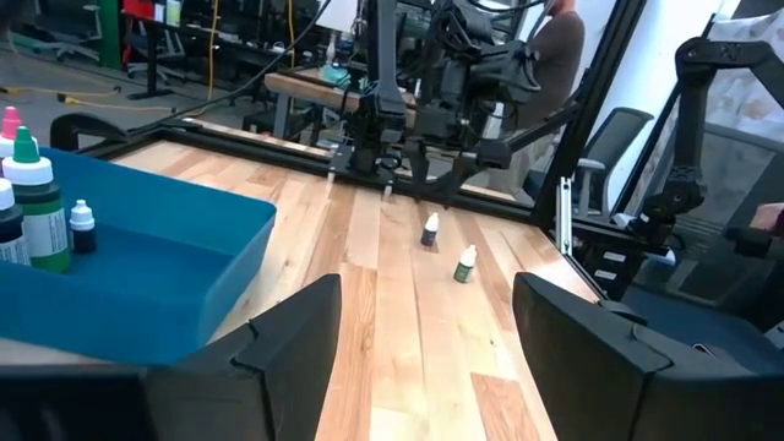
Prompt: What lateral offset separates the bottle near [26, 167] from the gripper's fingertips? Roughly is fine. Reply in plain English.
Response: The lateral offset of the bottle near [26, 167] from the gripper fingertips is 0.28 meters left.

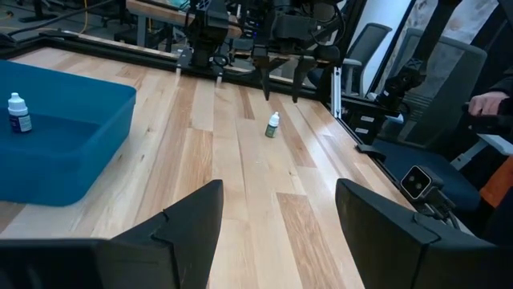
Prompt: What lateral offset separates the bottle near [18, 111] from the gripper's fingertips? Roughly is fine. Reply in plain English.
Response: The lateral offset of the bottle near [18, 111] from the gripper fingertips is 0.30 meters left.

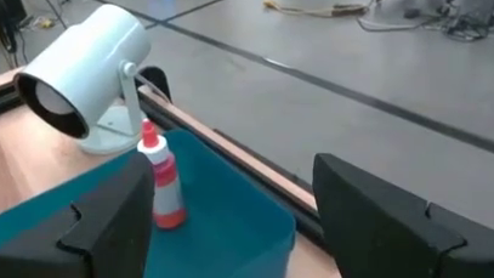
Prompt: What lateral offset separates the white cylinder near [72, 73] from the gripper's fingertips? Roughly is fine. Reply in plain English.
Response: The lateral offset of the white cylinder near [72, 73] from the gripper fingertips is 0.15 meters left.

